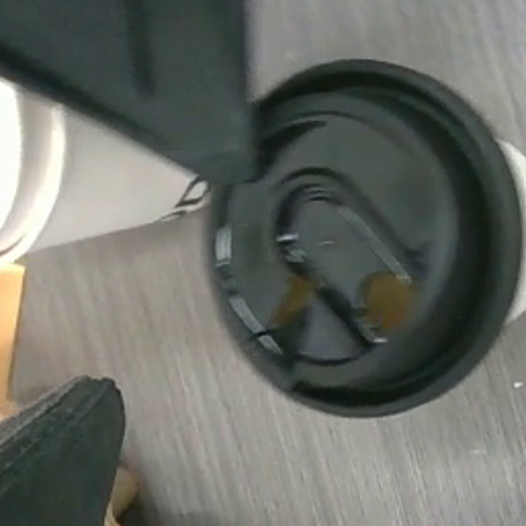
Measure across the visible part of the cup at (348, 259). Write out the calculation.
Physical size ≈ 8.3 cm
Endpoints: (256, 367), (475, 113)
Apparent size = sqrt((475 - 256)^2 + (367 - 113)^2) = 335 px
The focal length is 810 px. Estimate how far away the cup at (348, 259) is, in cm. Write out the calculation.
Distance from the camera = focal length * physical size / apparent size = 810 * 8.3 / 335 = 20.1 cm
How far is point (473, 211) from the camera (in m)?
0.181
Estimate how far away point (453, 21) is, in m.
0.295
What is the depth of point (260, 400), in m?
0.359
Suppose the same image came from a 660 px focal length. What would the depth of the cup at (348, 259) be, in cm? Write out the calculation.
Distance from the camera = focal length * physical size / apparent size = 660 * 8.3 / 335 = 16.4 cm
